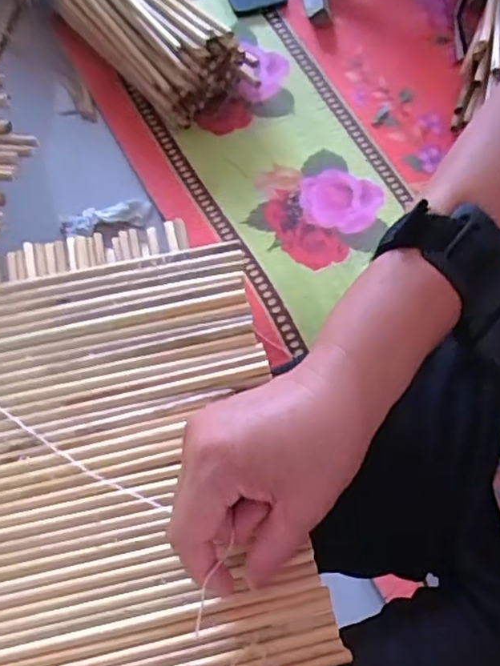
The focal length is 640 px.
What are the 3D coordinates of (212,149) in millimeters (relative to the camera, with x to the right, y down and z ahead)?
(-39, -213, 857)

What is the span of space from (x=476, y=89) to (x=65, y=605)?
771 millimetres

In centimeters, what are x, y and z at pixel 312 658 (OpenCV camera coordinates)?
(3.3, 16.8, 30.1)

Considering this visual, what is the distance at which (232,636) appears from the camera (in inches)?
12.15

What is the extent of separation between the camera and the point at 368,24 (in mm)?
937

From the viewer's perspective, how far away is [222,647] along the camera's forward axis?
307mm

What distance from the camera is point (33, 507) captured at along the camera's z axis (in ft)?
1.151

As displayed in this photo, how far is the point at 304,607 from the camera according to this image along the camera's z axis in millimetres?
314

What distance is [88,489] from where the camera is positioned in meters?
0.351

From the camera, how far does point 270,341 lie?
71.2 centimetres

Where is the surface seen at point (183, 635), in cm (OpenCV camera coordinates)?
(-3.3, 15.8, 31.1)

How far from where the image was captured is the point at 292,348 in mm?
716

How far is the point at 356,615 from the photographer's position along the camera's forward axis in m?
0.419

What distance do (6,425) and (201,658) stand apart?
0.560 ft

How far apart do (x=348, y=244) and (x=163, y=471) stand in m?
0.490
